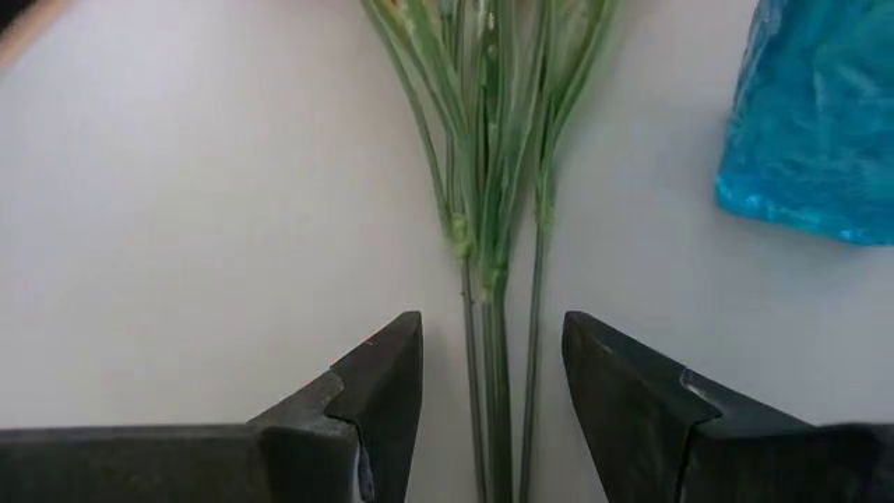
Along the image's horizontal axis, which side of the blue vase located at (805, 176) do the jaws fall on? left
The spot occupied by the blue vase located at (805, 176) is where the stem located at (532, 382) needs to end up; what move in the camera's left/right, up/down and forward/back directions gets it there? Report lengths in cm. Round it. right: 5, up: 5 and back: 2
